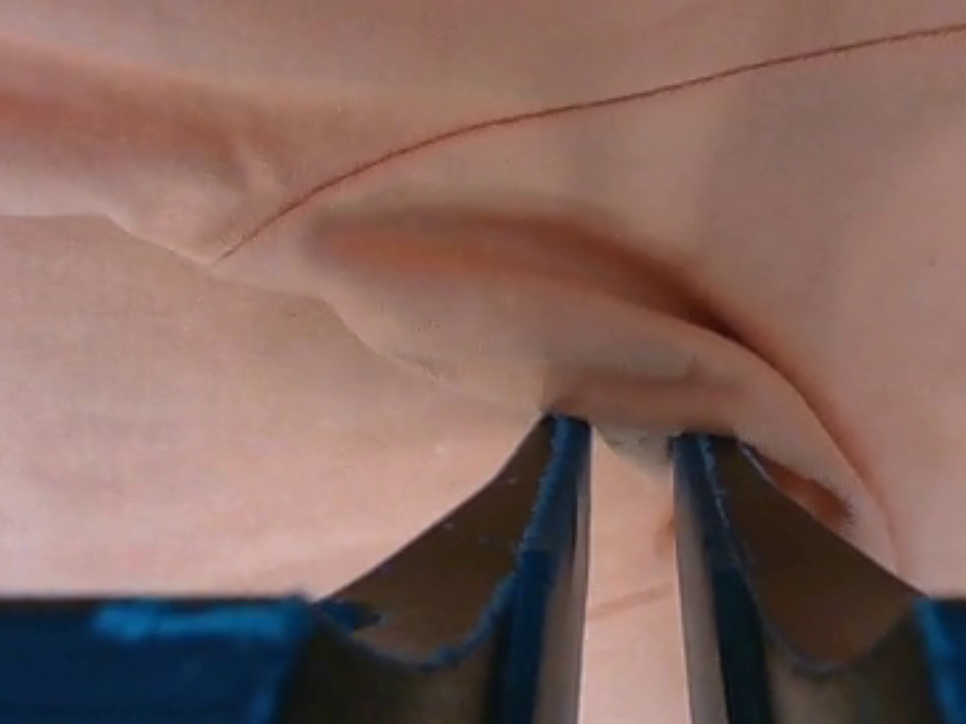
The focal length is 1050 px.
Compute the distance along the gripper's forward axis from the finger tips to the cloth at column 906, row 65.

Along the gripper's pointing direction, the cloth at column 906, row 65 lies ahead of the fingertips by 0.6in.

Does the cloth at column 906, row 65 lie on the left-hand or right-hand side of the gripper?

Relative to my fingers, the cloth at column 906, row 65 is on my right.

